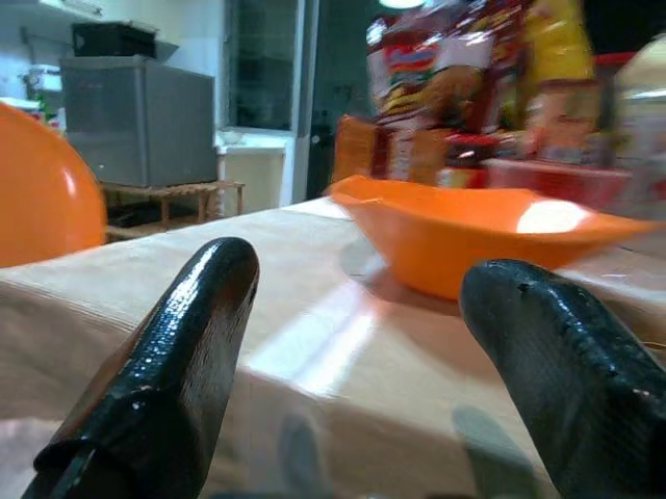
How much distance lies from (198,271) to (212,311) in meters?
0.011

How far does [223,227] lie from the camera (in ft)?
1.331

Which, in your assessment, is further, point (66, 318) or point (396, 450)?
point (66, 318)

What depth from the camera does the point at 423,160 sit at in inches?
21.78

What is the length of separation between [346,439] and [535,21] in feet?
1.767

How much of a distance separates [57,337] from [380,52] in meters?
0.508

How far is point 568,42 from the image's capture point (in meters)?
0.479

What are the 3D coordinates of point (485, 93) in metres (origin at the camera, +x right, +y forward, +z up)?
(0.186, 0.508, 0.183)

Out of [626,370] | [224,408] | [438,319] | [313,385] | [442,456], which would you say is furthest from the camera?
[438,319]

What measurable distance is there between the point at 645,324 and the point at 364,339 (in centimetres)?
16.6

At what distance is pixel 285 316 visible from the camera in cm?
21.2

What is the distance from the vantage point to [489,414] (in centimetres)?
14.8

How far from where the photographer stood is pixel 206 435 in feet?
0.224

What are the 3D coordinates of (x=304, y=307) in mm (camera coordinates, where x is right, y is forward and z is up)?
(-15, 225, -34)

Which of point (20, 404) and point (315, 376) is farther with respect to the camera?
point (20, 404)

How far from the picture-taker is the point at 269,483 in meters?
0.170

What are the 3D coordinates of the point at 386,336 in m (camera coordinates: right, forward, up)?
(0.026, 0.199, -0.044)

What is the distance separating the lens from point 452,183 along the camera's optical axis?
49.8 cm

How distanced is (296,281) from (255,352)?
92 millimetres

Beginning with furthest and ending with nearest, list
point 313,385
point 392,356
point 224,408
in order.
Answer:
point 392,356 → point 313,385 → point 224,408

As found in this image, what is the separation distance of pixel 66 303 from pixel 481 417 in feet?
0.638

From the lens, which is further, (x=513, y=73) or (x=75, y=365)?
(x=513, y=73)

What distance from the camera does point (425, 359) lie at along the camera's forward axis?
0.596 ft
